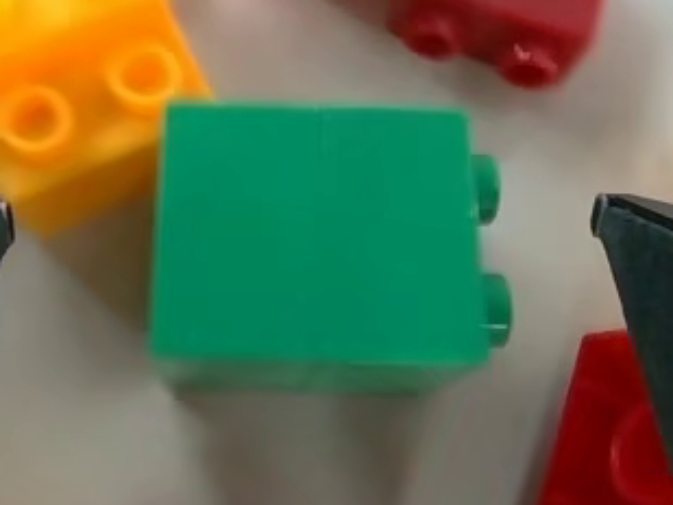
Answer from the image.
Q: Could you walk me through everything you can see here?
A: A green toy building block lies on its side in the middle of a pale surface, with its two visible studs pointing right. Around it are a yellow-orange block and two red ones, all partly cut off by the edges of the picture. Dark gripper fingertips poke in from the left and right sides.
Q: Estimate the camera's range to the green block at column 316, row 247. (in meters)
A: 0.101m from the camera.
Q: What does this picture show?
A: It shows a close-up of colorful toy building blocks on a pale surface, seen between the dark fingers of a gripper.
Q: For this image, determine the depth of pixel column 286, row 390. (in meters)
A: It's about 0.118m away.
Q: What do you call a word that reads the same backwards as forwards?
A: A palindrome
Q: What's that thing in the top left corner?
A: It's a yellow-orange toy building block with round studs.
